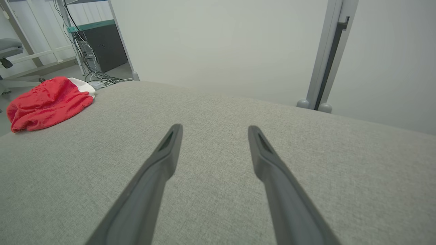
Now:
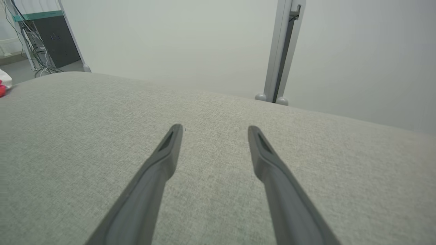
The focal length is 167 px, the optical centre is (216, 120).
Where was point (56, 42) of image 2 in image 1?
[103, 49]
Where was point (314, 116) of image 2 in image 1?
[370, 128]
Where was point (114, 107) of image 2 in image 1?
[193, 117]
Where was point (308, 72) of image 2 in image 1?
[354, 80]
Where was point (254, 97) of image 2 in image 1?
[296, 103]
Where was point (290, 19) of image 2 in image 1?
[337, 30]
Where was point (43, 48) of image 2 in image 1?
[92, 55]
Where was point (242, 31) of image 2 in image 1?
[288, 41]
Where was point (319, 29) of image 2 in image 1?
[367, 39]
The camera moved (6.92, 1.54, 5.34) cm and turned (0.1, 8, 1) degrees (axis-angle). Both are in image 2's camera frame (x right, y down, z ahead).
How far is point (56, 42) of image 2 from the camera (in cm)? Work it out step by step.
In image 1: (103, 49)
Lens distortion: too large to triangulate
Depth ~ 166.2 cm
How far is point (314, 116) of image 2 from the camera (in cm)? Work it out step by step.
In image 1: (370, 128)
Lens distortion: too large to triangulate
Depth ~ 25.2 cm
